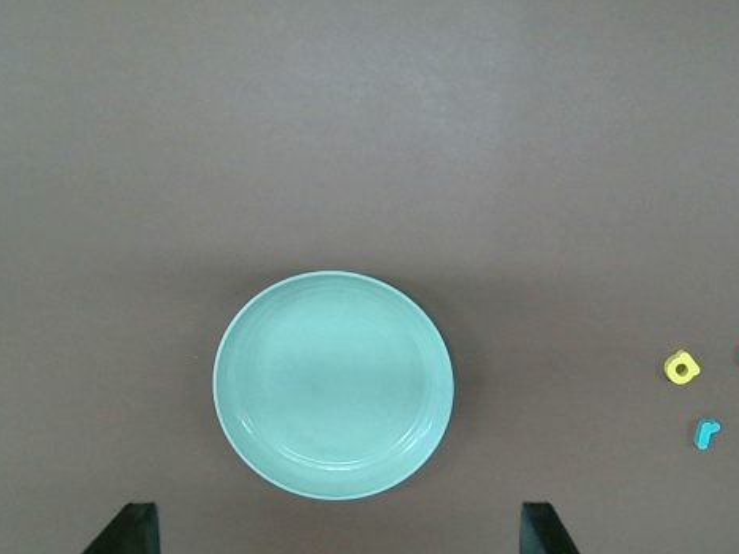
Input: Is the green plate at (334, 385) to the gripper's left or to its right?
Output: left
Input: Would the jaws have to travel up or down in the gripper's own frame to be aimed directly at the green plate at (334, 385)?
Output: down
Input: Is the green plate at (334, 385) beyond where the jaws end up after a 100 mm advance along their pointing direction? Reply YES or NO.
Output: YES
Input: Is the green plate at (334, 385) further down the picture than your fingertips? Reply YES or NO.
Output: NO
